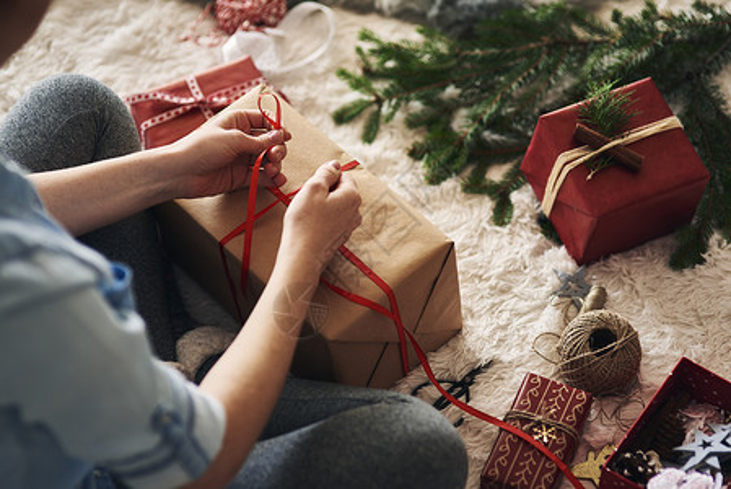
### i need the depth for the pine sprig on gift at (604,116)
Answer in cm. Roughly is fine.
127 centimeters

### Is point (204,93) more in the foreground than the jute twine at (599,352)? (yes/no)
no

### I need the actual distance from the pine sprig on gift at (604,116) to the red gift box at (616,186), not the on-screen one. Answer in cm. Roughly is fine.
8 centimeters

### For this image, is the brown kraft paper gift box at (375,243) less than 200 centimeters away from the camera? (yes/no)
yes

